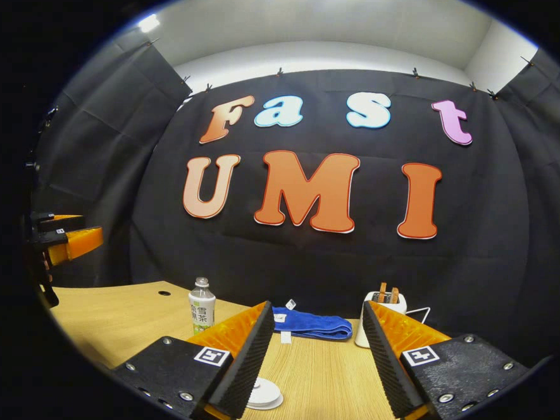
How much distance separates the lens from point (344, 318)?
599 mm

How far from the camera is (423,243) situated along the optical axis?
525 mm

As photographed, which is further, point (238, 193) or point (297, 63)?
point (297, 63)

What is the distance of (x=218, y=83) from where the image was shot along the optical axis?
116.1cm

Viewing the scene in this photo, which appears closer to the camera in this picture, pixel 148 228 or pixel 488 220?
pixel 488 220

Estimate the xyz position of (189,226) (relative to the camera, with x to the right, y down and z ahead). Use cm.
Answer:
(-40.1, 7.6, 82.4)

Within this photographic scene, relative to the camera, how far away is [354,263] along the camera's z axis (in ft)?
1.99

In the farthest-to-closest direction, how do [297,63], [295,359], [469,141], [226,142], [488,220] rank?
[297,63] → [226,142] → [469,141] → [488,220] → [295,359]

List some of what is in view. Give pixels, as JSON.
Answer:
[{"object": "flat white round disc", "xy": [264, 393]}, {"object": "toaster", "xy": [380, 300]}, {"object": "wooden table", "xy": [119, 317]}, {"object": "water bottle", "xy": [202, 308]}]

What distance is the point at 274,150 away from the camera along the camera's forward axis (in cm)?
78.4

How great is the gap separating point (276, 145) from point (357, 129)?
332mm

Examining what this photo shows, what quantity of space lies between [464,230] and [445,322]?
0.39 meters

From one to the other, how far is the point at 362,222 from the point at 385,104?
0.61 meters

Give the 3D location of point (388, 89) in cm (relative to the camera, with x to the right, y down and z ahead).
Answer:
(48.5, -67.6, 70.7)

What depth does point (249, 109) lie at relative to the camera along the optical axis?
3.011ft

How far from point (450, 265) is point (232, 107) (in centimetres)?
128.8

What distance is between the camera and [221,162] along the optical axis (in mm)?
850

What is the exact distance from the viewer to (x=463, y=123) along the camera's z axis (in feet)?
1.76
